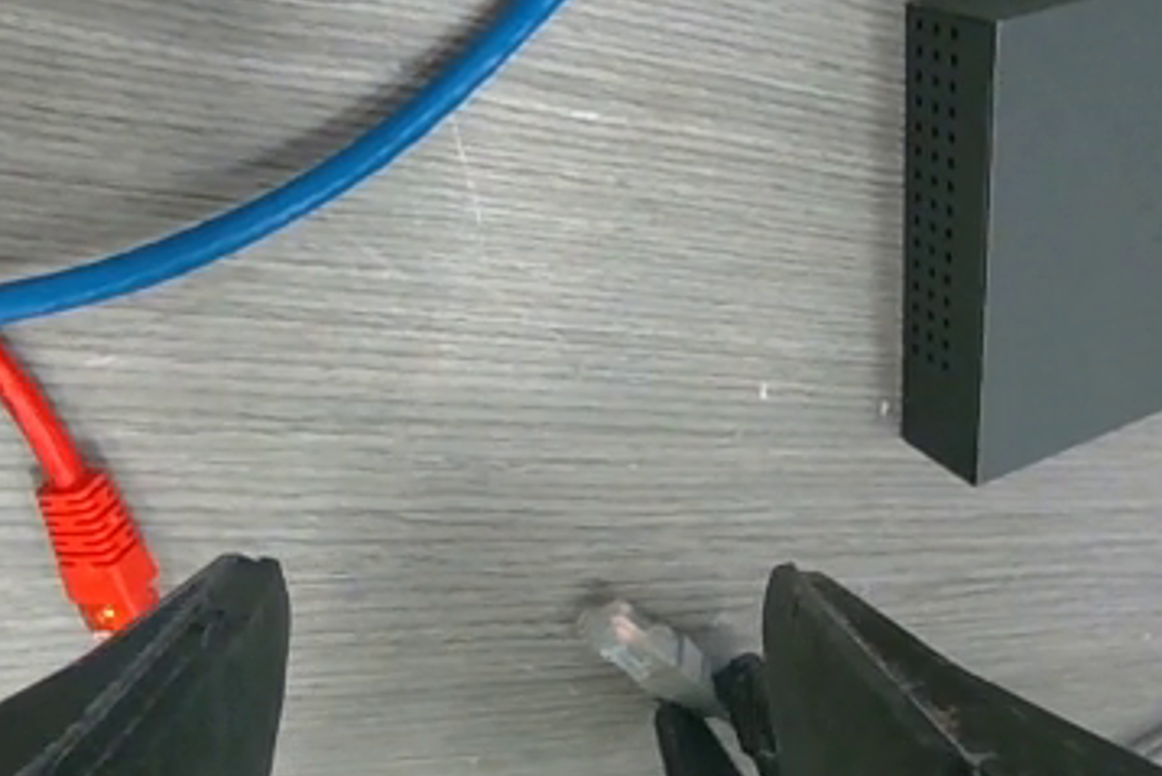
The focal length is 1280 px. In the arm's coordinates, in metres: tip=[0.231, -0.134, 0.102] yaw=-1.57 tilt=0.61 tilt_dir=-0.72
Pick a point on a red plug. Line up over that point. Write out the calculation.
Red plug: at (105, 560)
Going straight down, the gripper lands at: (312, 340)
Error right in the image ≈ -0.040 m
Error up in the image ≈ -0.030 m
Image right, in the arm's axes = (cos(yaw), sin(yaw)) = (cos(-1.57), sin(-1.57)) = (0.001, -1.000)
Image up, in the arm's axes = (-sin(yaw), cos(yaw)) = (1.000, 0.001)
Move = error right · image right + error up · image up = -0.040 · (0.001, -1.000) + (-0.030) · (1.000, 0.001) = (-0.030, 0.040) m
Target = tip + move = (0.231, -0.134) + (-0.030, 0.040) = (0.201, -0.094) m
Length of the move = √((-0.030)² + 0.040²) = 0.050 m
Already lined up (within 0.02 m)? 0.050 ≥ 0.02, so no
